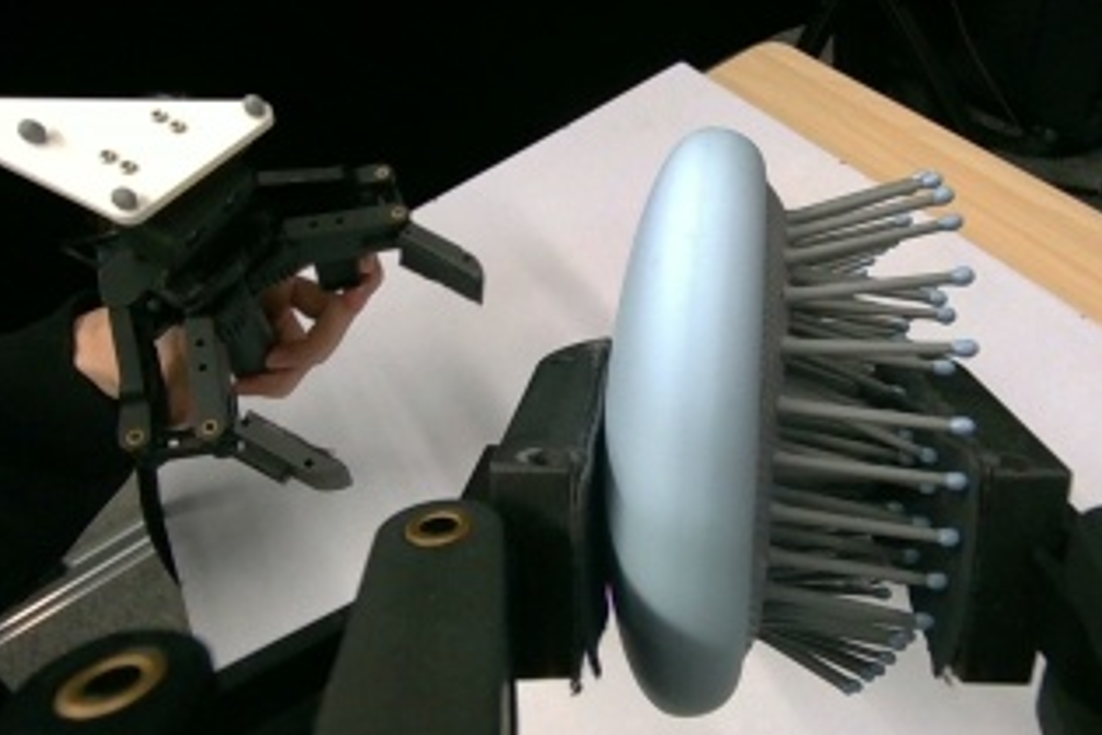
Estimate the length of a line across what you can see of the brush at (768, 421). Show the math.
True span ≈ 3.9 cm
Opposite edges: (606, 421), (970, 421)
Span in the image = 970 - 606 = 364 px
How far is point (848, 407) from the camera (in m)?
0.09
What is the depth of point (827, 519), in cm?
8.5
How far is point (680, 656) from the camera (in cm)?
7.8
